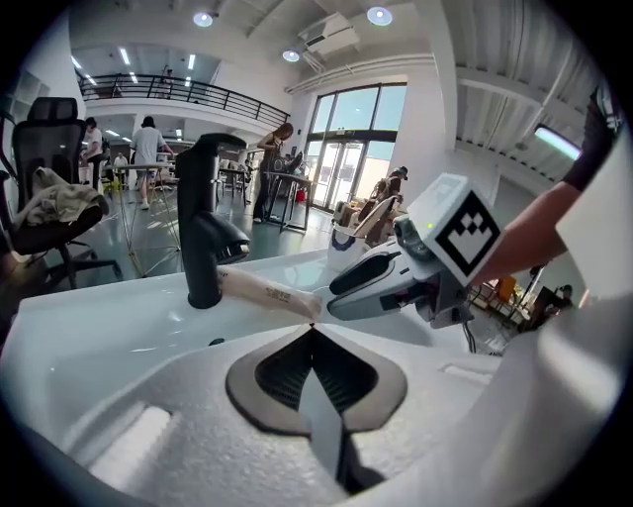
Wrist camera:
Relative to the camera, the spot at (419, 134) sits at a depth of 94.4 inches.
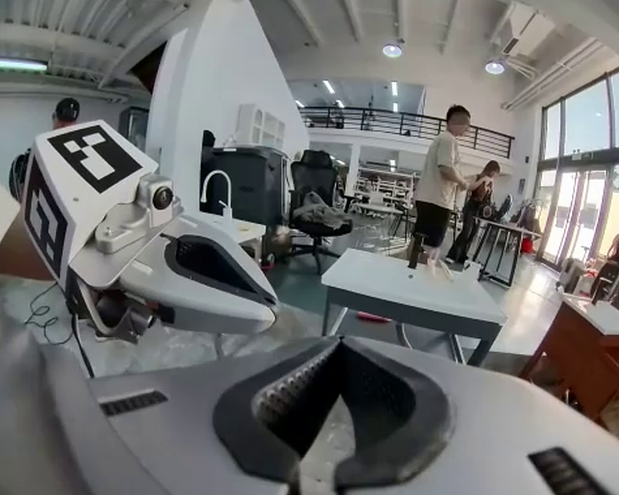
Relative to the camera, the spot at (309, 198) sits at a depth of 76.8 inches.
